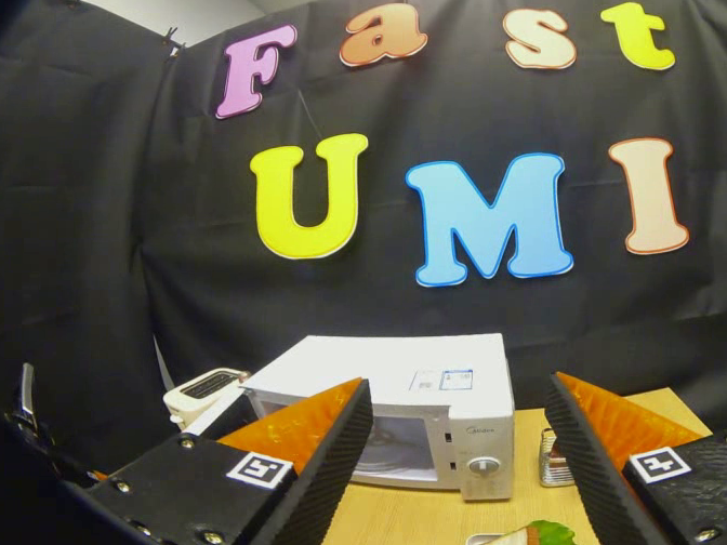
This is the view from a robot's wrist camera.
Pixel (199, 229) lies at roughly 85.4 centimetres from the camera.
Pixel (252, 22) lies at roughly 78.2 centimetres from the camera.
Pixel (219, 130) lies at roughly 82.6 centimetres from the camera.
Pixel (453, 319) lies at roughly 73.5 centimetres from the camera.
